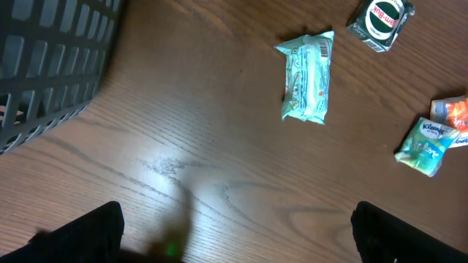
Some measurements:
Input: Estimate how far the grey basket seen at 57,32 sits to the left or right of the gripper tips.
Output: The lateral shift required before the jaws line up with the grey basket seen at 57,32 is 128 mm left.
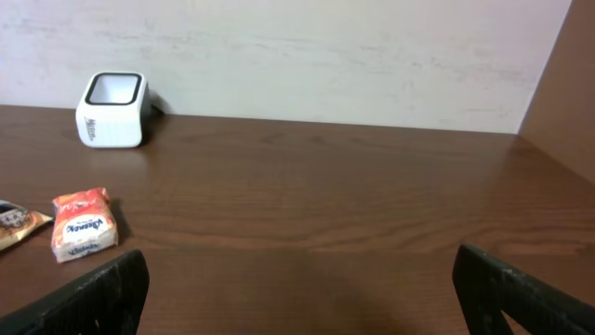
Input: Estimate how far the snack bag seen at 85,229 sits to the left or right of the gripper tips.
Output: The lateral shift required before the jaws line up with the snack bag seen at 85,229 is 197 mm left.
